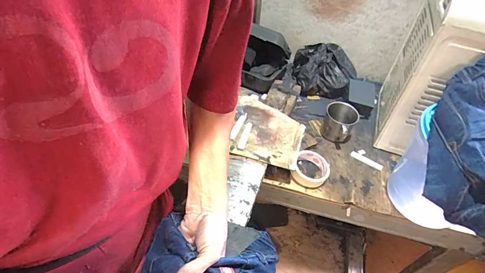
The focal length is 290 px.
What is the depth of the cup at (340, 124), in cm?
75.6
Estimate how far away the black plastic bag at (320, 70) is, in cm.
88.0
